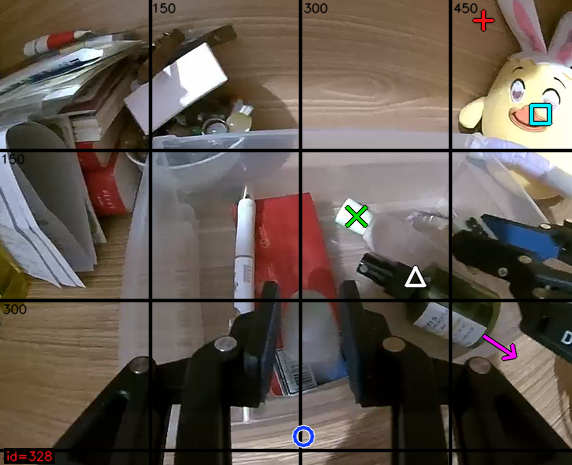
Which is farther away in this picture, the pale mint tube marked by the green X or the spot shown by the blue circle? pale mint tube marked by the green X
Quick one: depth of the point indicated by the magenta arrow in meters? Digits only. 0.151
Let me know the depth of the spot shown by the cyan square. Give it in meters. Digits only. 0.187
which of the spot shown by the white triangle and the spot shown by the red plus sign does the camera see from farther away spot shown by the red plus sign
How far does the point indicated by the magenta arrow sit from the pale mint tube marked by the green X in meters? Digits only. 0.172
